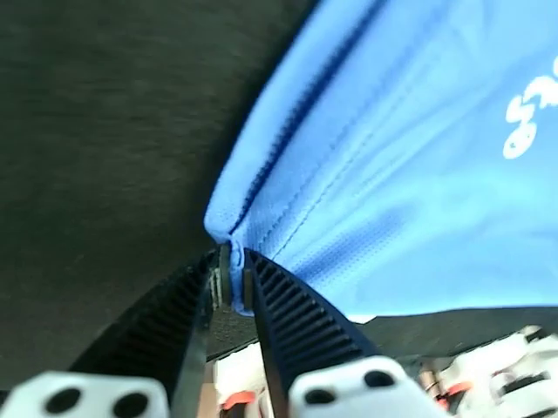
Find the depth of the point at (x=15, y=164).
Somewhere near 12.6 cm.
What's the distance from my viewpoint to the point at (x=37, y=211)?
The depth is 14.2 cm.
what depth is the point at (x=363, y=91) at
Close to 12.7 cm.
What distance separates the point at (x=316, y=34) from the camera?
Estimated at 11.5 cm.
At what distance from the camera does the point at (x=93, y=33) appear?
Depth: 10.1 cm.
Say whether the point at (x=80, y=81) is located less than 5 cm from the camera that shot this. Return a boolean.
false
